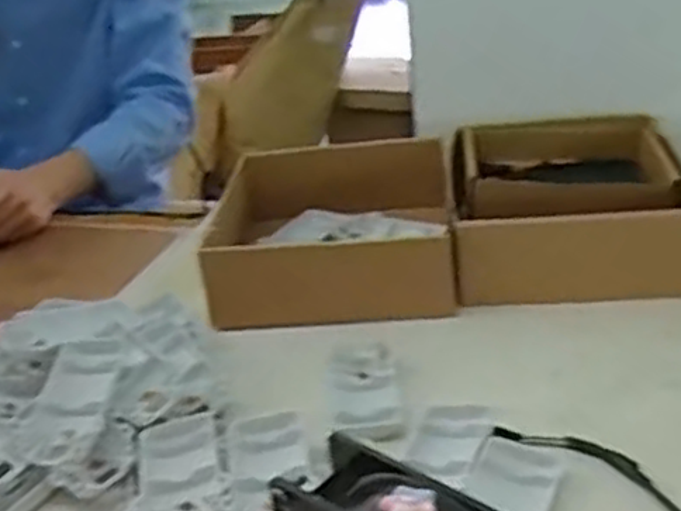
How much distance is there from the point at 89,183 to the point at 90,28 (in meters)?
0.24

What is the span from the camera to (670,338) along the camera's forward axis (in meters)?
0.64

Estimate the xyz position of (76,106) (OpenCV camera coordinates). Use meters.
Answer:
(-0.347, -0.196, 1.211)

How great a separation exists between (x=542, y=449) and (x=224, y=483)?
7.24 inches

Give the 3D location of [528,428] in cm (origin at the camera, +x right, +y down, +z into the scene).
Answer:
(11.3, 10.4, 55.9)

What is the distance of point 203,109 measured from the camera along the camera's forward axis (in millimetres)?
2683

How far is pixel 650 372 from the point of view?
1.983 ft

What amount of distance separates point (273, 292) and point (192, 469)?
173mm

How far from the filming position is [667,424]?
22.04 inches

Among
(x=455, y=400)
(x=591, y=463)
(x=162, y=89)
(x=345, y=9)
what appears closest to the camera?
(x=591, y=463)

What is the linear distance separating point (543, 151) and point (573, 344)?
220 millimetres

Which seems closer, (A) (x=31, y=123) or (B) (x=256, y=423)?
(B) (x=256, y=423)

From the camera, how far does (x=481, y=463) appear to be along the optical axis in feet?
1.74

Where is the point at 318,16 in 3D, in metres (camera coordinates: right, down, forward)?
(-0.060, -0.656, 2.525)

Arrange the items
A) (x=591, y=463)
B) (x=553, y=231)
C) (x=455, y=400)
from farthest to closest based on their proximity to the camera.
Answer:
(x=553, y=231) > (x=455, y=400) > (x=591, y=463)

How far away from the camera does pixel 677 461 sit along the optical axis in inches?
20.92

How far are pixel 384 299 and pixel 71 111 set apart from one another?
688 millimetres

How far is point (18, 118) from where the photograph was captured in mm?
1161

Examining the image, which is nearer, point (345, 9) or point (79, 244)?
point (79, 244)

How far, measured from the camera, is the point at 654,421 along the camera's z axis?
1.850ft

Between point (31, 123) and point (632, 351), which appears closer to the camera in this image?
point (632, 351)

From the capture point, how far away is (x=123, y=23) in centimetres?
111.2

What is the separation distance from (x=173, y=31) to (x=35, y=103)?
21.5 centimetres
